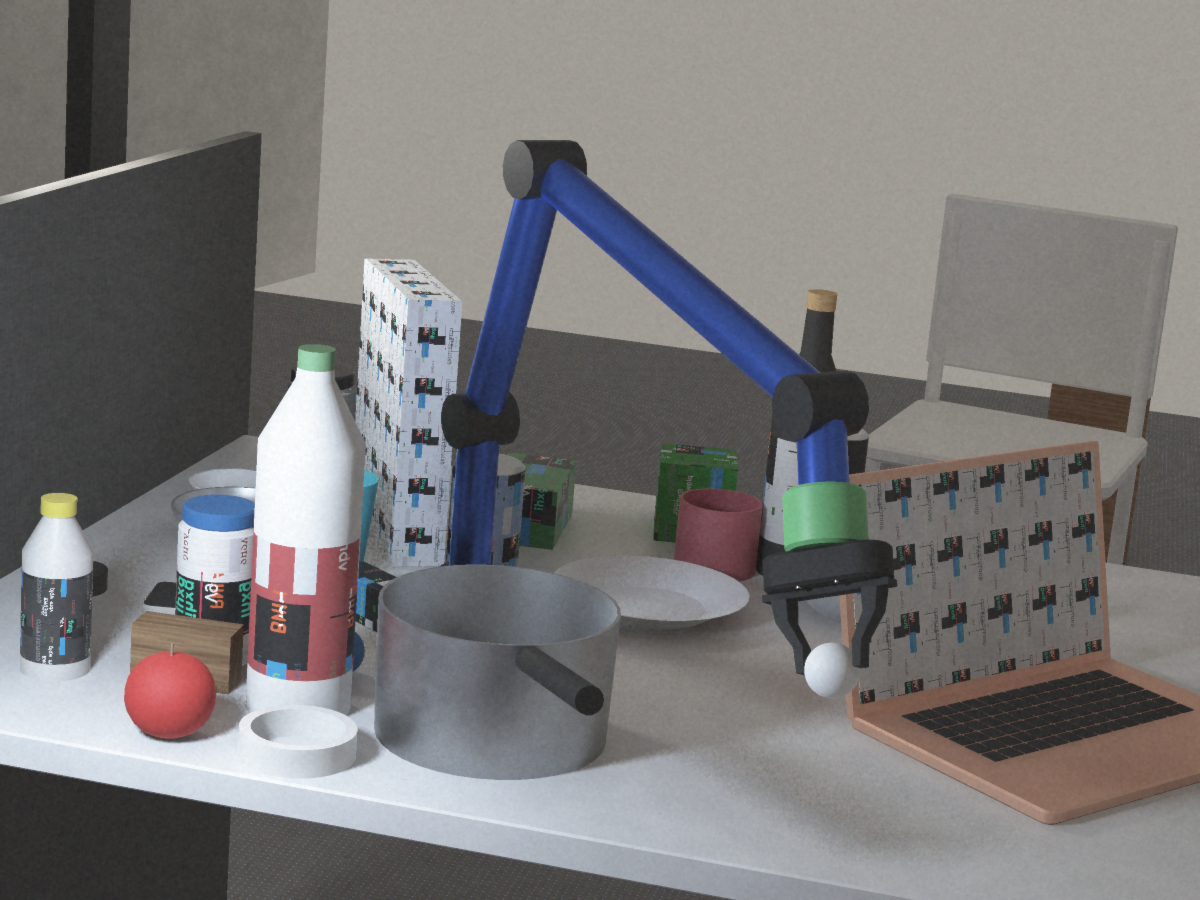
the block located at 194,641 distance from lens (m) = 1.94
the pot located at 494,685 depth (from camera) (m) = 1.80
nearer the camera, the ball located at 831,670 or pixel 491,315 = ball located at 831,670
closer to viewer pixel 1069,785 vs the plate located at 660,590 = pixel 1069,785
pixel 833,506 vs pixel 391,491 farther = pixel 391,491
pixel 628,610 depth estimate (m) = 2.24
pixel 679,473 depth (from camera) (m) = 2.46
